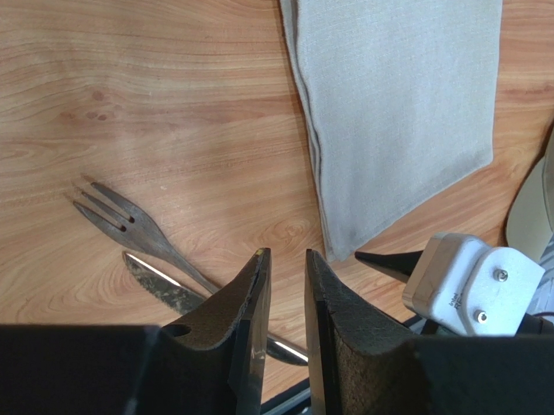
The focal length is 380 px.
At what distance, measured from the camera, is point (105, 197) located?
0.221 meters

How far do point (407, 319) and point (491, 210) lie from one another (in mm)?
188

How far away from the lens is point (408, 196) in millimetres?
383

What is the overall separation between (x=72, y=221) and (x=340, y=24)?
0.224 m

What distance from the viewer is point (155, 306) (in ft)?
0.853

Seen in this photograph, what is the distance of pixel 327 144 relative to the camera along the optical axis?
0.996 feet

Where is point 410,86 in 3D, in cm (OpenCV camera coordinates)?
(12.0, -10.9, 33.8)

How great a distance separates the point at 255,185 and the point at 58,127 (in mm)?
128

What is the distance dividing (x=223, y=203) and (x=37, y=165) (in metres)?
0.111

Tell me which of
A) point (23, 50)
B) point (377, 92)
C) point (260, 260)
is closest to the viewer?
point (260, 260)

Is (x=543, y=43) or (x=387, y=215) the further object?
(x=543, y=43)

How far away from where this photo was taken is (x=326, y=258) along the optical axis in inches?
13.44

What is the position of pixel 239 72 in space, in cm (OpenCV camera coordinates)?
(-2.4, -8.7, 24.5)

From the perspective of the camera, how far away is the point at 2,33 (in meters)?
0.176

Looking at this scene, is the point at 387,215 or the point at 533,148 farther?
the point at 533,148

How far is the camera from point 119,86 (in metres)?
0.209

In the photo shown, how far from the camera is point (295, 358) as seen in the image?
0.349 meters

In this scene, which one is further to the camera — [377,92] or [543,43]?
[543,43]

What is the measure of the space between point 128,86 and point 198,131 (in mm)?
48

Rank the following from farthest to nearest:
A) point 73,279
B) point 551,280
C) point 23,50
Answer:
point 551,280 > point 73,279 > point 23,50

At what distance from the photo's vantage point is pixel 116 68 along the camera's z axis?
206mm

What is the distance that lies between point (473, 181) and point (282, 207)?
10.97 inches

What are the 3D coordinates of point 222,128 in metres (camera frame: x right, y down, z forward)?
(-0.036, -0.052, 0.249)
